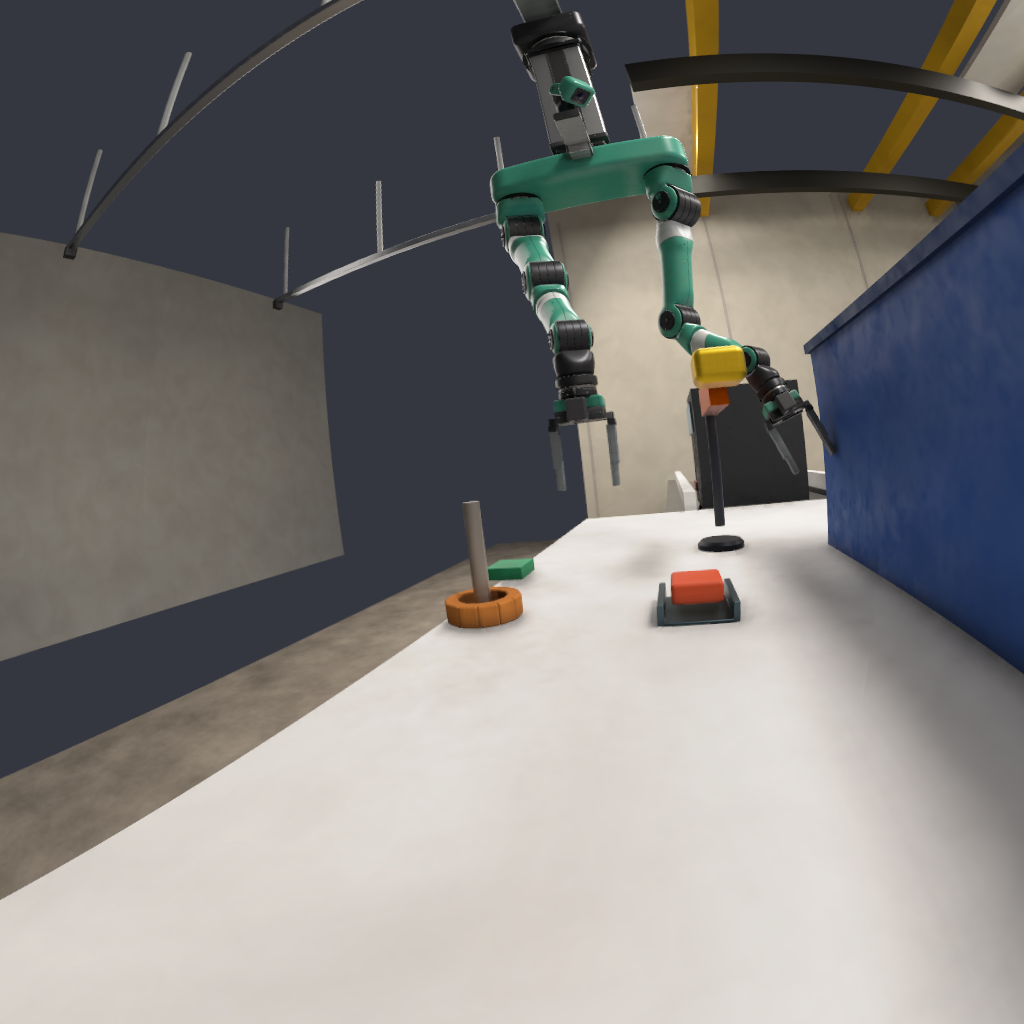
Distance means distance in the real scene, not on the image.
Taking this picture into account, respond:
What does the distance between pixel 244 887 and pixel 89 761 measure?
2.244 meters

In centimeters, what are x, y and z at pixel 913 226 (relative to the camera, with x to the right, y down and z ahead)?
(478.8, -340.5, 336.3)

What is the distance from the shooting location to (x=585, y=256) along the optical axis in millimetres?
4797

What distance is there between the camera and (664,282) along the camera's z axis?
3.253 feet

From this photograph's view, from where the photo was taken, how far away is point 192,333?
15.540 ft

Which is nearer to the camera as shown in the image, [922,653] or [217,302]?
[922,653]

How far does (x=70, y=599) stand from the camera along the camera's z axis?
3138mm

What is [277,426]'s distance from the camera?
246.21 inches

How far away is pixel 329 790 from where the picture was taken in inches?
11.44

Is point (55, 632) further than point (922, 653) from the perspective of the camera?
Yes

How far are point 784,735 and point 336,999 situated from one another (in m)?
0.335

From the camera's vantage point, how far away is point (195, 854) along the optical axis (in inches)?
7.82

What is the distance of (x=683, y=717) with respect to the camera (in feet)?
1.143

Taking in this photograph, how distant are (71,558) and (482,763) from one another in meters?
5.255

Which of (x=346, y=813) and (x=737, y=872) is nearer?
(x=737, y=872)

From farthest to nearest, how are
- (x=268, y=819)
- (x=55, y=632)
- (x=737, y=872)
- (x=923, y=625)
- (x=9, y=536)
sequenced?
(x=55, y=632)
(x=9, y=536)
(x=923, y=625)
(x=268, y=819)
(x=737, y=872)

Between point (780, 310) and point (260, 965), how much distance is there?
18.345ft

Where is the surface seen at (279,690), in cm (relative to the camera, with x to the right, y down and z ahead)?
(-126.5, 97.1, 221.0)

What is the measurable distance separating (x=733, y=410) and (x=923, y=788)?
179.9cm

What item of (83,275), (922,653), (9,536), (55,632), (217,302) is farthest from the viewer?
(217,302)

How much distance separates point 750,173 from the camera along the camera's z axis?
313.1 cm

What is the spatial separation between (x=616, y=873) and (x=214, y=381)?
21.689 ft

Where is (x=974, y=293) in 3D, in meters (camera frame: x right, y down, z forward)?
(0.442, -0.209, 0.254)
